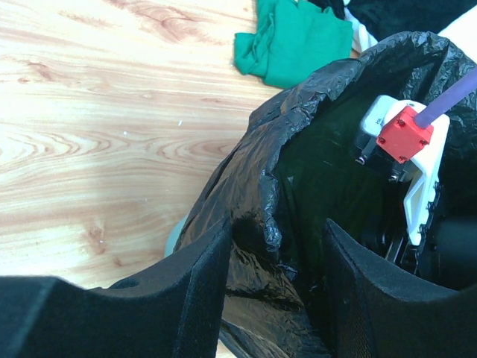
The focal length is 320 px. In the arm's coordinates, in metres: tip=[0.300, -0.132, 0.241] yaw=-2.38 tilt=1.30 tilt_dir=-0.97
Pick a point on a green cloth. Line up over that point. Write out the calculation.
Green cloth: at (299, 40)
Going straight down, the gripper lands at: (166, 268)
Error right in the picture ≈ 0.136 m
Error up in the picture ≈ 0.343 m
Picture right, in the arm's axes = (cos(yaw), sin(yaw)) = (cos(-2.38), sin(-2.38)) = (-0.724, -0.690)
Picture up, in the arm's axes = (-sin(yaw), cos(yaw)) = (0.690, -0.724)
Move = error right · picture right + error up · picture up = 0.136 · (-0.724, -0.690) + 0.343 · (0.690, -0.724) = (0.138, -0.342) m
New position = tip + move = (0.300, -0.132) + (0.138, -0.342) = (0.438, -0.474) m
Distance to move = √(0.138² + (-0.342)²) = 0.369 m
Already lined up (within 0.02 m)? 0.369 ≥ 0.02, so no
